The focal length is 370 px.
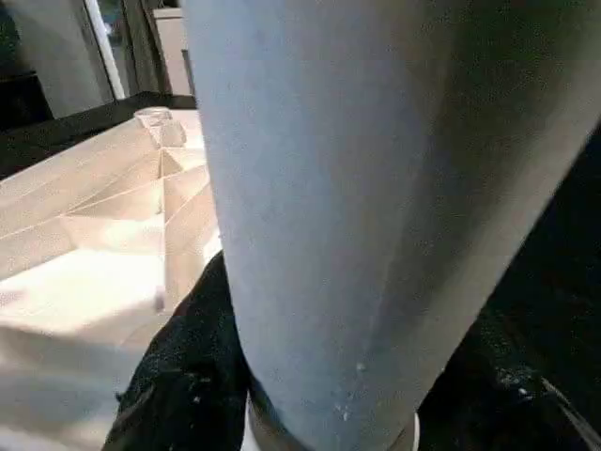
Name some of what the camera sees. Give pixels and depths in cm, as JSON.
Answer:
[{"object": "leg", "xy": [329, 206], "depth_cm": 4.5}]

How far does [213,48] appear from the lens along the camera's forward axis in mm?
42

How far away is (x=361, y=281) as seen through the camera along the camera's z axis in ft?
0.168

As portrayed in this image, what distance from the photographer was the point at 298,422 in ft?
0.258

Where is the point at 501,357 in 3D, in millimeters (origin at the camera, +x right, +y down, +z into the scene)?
(39, 25, 71)

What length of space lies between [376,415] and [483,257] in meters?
0.042

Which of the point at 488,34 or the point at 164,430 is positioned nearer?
the point at 488,34

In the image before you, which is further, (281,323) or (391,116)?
(281,323)

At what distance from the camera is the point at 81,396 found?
0.238m

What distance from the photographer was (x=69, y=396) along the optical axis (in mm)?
239

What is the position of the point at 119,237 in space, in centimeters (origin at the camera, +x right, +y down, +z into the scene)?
(-17.3, 0.8, 34.9)

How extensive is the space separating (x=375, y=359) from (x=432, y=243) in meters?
0.025

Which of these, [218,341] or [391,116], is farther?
[218,341]

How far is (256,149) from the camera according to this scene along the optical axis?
4.6 cm

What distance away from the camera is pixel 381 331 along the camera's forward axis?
57 millimetres

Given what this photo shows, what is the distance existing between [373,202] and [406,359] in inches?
1.30

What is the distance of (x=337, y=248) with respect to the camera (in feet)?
0.160

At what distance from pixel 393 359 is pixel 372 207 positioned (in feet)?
0.102
